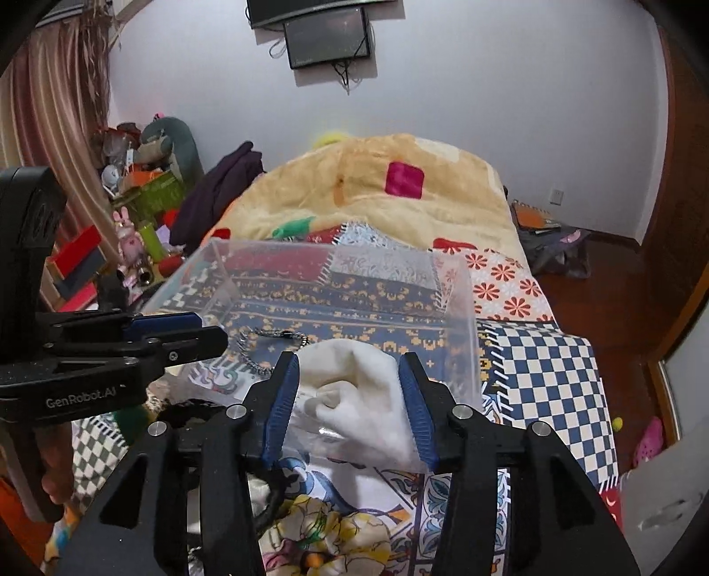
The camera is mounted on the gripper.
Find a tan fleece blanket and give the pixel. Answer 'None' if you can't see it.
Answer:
(377, 195)
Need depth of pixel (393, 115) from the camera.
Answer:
1138 millimetres
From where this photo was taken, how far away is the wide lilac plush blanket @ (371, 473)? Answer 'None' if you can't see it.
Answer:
None
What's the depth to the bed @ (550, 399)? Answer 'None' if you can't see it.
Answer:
177 millimetres
